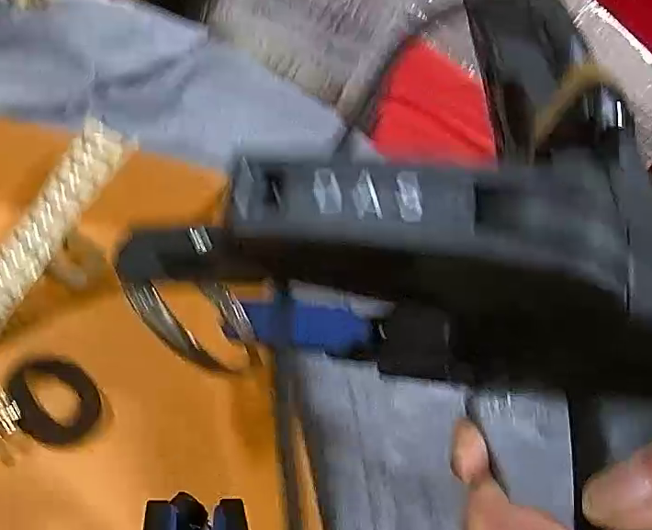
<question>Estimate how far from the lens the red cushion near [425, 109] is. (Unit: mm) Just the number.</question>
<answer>1038</answer>
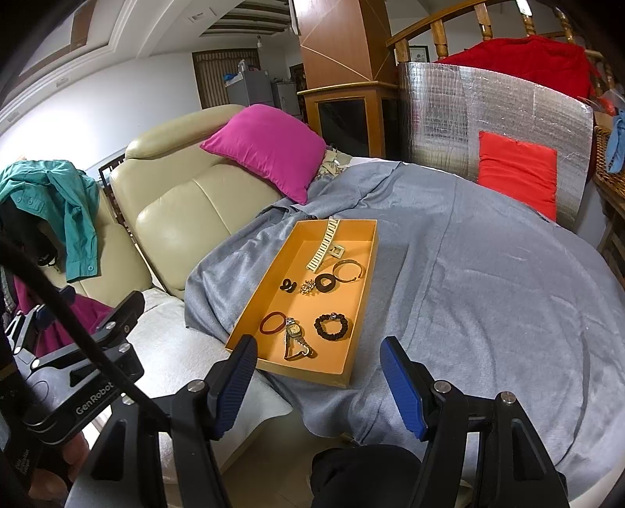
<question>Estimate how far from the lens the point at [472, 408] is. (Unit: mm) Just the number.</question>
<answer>68</answer>
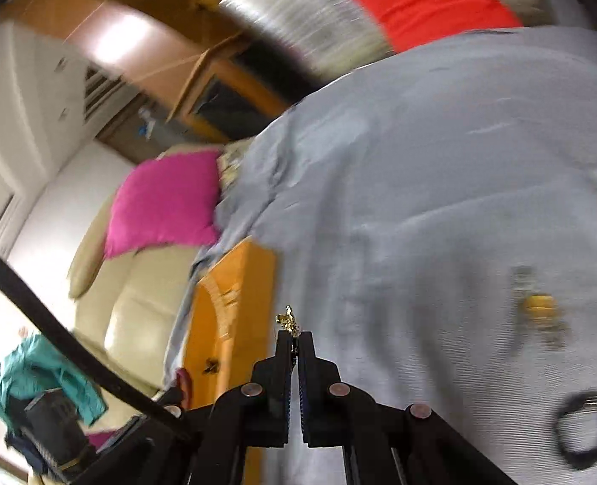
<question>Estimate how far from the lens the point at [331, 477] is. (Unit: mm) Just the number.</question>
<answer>177</answer>
